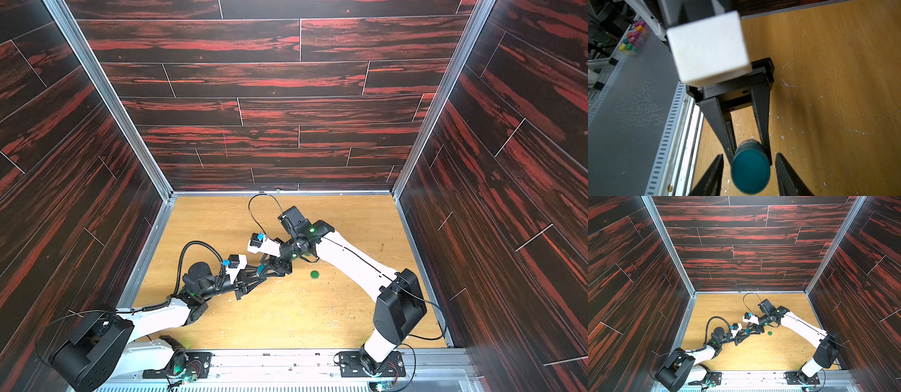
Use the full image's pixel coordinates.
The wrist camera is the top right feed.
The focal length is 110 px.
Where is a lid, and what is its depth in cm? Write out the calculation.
Location: (750, 170)
Edges: (731, 170), (769, 170)
Span in the image = 769 − 731 = 38 px
Actual span ≈ 3.1 cm
Depth = focal length × actual span ÷ span in the image = 110 × 3.1 ÷ 38 = 9.0 cm
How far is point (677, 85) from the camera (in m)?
0.416
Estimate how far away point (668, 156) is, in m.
0.323
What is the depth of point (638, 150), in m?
0.347
